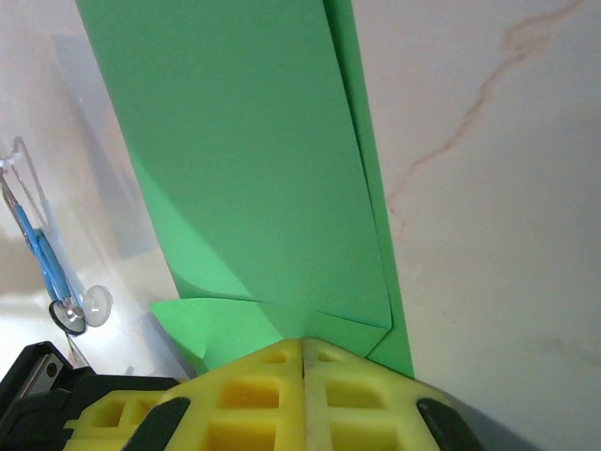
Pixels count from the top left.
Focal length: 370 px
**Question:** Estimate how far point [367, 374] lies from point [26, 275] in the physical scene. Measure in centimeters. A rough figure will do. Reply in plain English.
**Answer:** In the real scene, point [26, 275] and point [367, 374] are separated by 71 cm, point to point.

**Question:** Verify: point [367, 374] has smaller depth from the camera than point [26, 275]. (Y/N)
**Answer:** Y.

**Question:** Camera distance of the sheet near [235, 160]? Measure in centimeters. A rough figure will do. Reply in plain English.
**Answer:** The sheet near [235, 160] appears at a camera distance of 9 cm.

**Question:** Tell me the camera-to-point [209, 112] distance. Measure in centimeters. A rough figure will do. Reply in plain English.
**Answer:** Point [209, 112] appears at a camera distance of 9 cm.

